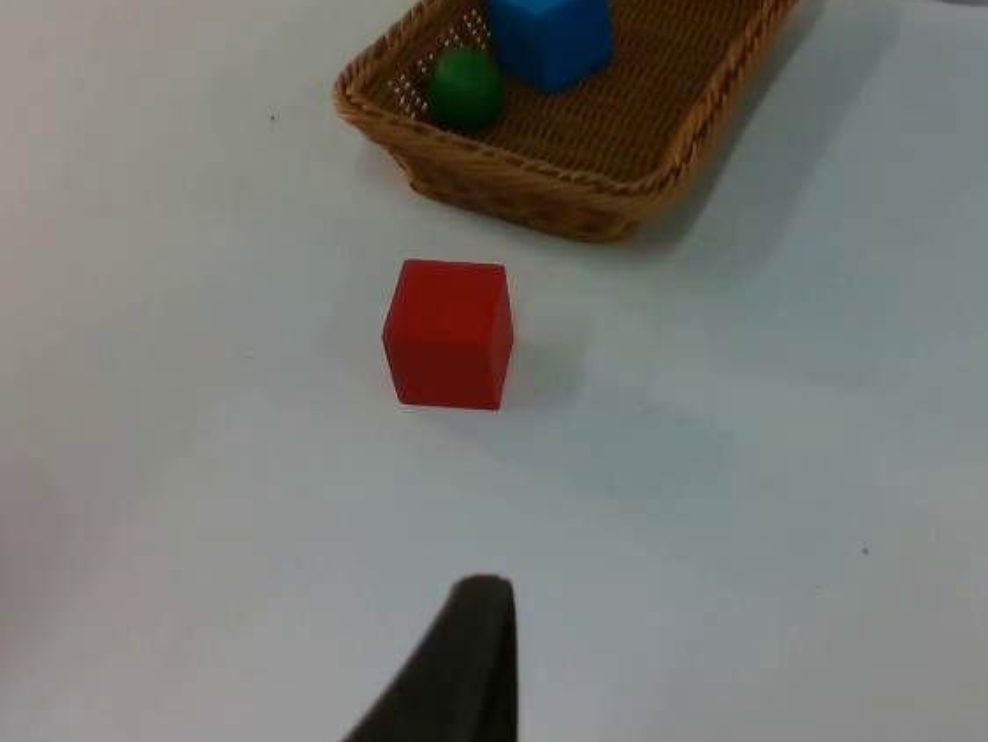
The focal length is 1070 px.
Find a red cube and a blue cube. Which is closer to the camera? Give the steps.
Red cube: pixel (449, 333), depth ≈ 45.5 cm
Blue cube: pixel (549, 23), depth ≈ 58.8 cm
Comparison: 45.5 < 58.8
Closer: red cube
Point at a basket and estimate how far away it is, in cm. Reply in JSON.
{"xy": [581, 199], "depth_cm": 50.1}
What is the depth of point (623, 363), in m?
0.507
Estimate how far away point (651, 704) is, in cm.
39.8
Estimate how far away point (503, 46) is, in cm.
62.4
